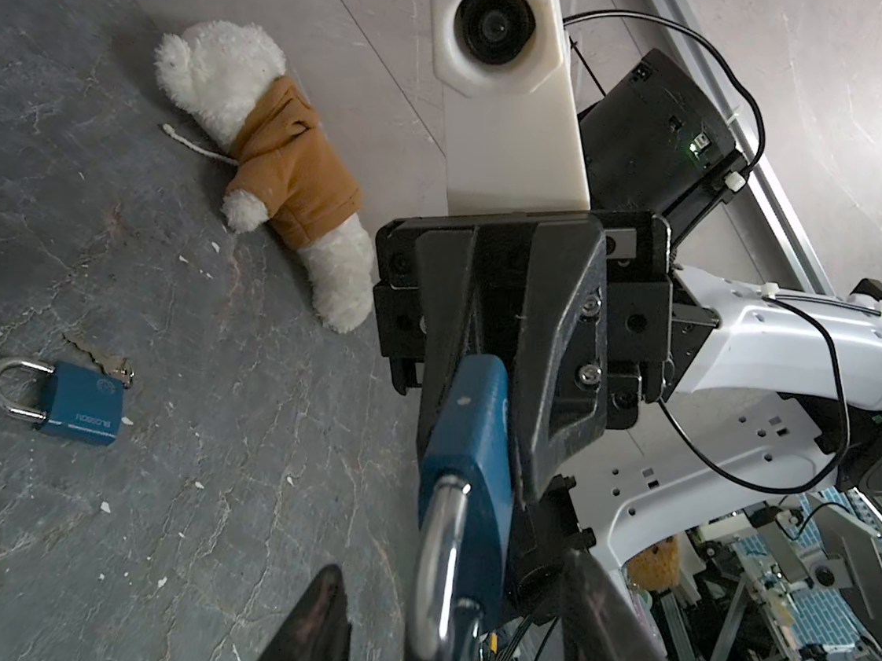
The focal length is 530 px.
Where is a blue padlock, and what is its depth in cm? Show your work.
Position in the image: (80, 394)
Edges: (45, 432), (61, 363)
Apparent size = sqrt((61 - 45)**2 + (432 - 363)**2) = 71 px
Real size ~ 3.5 cm
Depth = focal length * real size / apparent size = 530 * 3.5 / 71 = 26.1 cm
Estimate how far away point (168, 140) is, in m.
0.496
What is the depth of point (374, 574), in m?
0.426
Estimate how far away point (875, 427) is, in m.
0.363
